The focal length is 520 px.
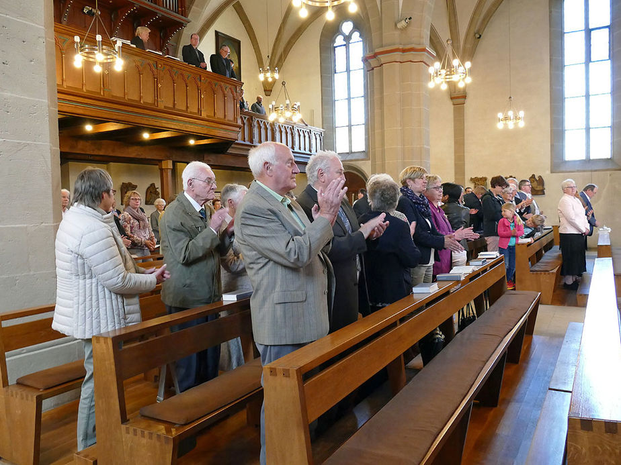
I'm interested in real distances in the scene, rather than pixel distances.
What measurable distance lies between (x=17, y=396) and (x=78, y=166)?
9422 millimetres

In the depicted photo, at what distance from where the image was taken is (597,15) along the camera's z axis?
46.9 ft

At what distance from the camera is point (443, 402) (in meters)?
2.27

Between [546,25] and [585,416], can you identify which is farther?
[546,25]

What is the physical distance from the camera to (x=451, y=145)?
16438 millimetres

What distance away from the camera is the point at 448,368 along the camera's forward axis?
2699mm

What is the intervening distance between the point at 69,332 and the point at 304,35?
54.6 feet

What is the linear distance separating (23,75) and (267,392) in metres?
2.84

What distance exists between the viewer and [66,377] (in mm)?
2809

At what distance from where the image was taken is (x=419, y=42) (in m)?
9.83

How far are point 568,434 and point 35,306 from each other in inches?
118

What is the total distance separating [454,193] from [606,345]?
4.67 metres

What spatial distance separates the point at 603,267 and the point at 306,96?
13.9 metres

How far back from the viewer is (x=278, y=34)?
57.0ft

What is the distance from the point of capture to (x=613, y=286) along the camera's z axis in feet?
12.5

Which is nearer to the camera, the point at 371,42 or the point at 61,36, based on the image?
the point at 61,36

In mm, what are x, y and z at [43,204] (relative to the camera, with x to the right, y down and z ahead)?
(-1779, -188, 3441)

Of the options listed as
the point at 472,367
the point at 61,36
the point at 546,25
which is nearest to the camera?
the point at 472,367

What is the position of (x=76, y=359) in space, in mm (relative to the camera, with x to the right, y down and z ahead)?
(-1609, 877, 3551)

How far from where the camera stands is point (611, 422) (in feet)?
4.62

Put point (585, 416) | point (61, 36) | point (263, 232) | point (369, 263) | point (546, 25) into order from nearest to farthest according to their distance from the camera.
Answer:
point (585, 416), point (263, 232), point (369, 263), point (61, 36), point (546, 25)

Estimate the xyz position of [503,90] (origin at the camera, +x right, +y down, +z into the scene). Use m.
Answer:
(5.76, -4.24, 15.45)

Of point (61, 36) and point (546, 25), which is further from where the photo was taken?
point (546, 25)
